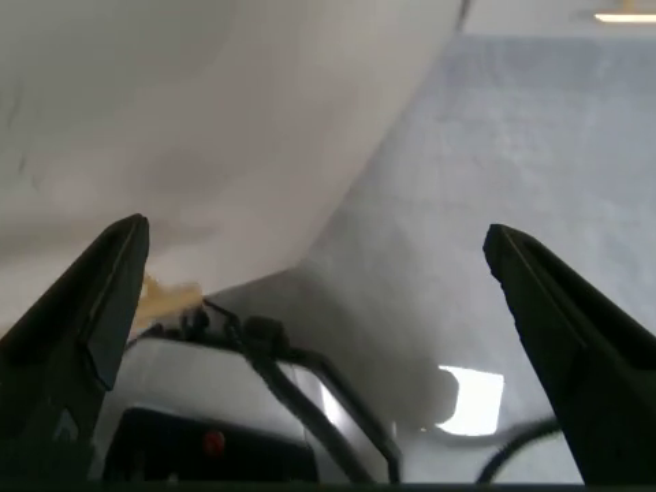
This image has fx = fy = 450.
- camera distance: the spot at pixel (485, 122) less than the spot at pixel (200, 395)? Write 1 for yes and 0 for no.
- 0
- I'm checking: the spot at pixel (622, 267) further than 1 m from the camera? Write 1 for yes and 0 for no.
- 0
- What's the distance from my viewpoint to the spot at pixel (653, 275)? Answer in a sentence.
- The camera is 0.693 m from the spot at pixel (653, 275).
- Looking at this photo, would you say the spot at pixel (481, 168) is nearer to the camera than the spot at pixel (197, 335)? Write 1 for yes and 0 for no.
- 0
- Tell me if the spot at pixel (455, 321) is beyond 1 m from the camera. Write 1 for yes and 0 for no.
- 0
